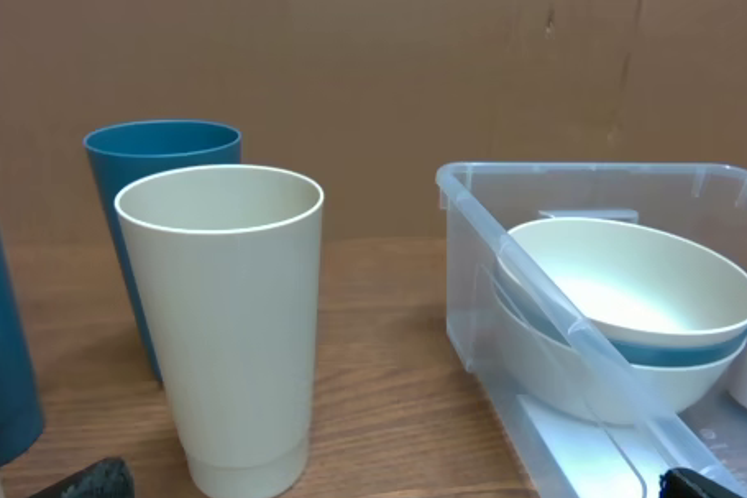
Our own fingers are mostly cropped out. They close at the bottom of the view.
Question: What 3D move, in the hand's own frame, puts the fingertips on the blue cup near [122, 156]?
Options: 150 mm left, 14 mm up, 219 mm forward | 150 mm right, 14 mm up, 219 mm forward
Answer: 150 mm left, 14 mm up, 219 mm forward

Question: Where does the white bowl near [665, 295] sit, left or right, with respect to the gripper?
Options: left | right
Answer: right

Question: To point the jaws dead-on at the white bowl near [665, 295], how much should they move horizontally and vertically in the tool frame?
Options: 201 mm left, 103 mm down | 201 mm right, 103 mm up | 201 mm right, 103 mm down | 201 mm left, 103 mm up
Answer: 201 mm right, 103 mm down

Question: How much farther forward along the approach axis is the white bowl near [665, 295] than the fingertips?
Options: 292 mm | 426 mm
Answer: 292 mm

